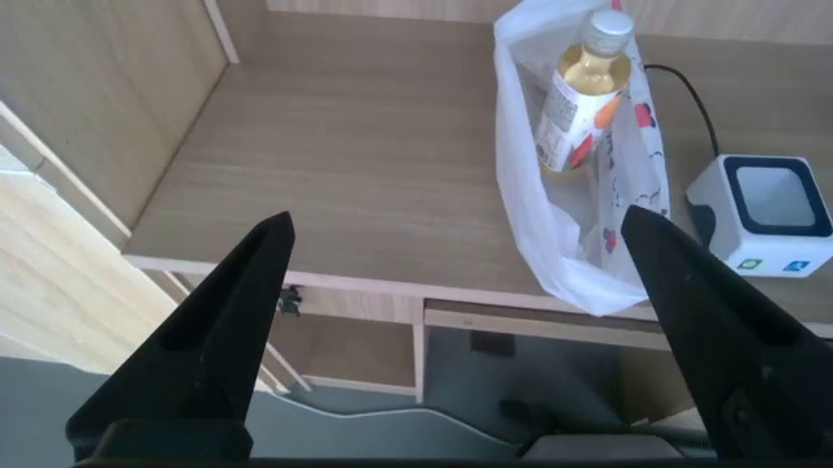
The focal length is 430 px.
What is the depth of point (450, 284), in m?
0.43
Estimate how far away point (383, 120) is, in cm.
55.8
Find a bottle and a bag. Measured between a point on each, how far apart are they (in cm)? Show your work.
Bottle: pixel (591, 76), depth ≈ 39.7 cm
Bag: pixel (626, 186), depth ≈ 41.2 cm
Difference in the image plane ≈ 10.8 cm
Depth difference = 41.2 − 39.7 = 1.5 cm
Straight-line distance = √(difference in the image plane² + depth difference²) = √(10.8² + 1.5²) = 10.9 cm
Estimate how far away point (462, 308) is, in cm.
52.3
